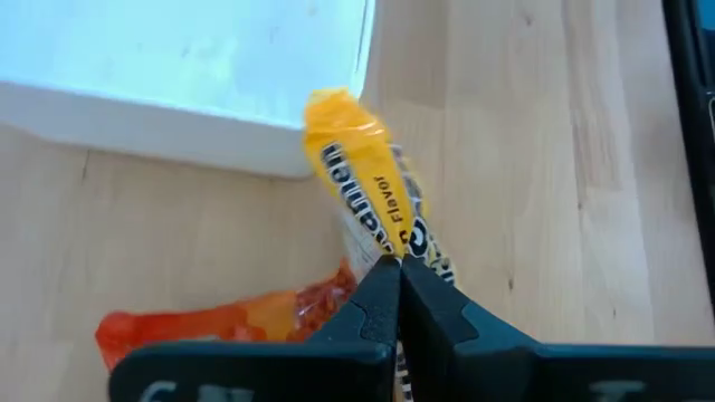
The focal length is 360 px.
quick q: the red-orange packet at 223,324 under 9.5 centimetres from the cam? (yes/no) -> no
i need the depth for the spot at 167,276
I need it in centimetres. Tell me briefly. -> The spot at 167,276 sits 19.3 centimetres from the camera.
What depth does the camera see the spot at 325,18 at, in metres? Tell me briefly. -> Looking through the camera, the spot at 325,18 is about 0.248 metres away.
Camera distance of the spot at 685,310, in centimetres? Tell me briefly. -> From the viewpoint of this photo, the spot at 685,310 is 23.9 centimetres away.
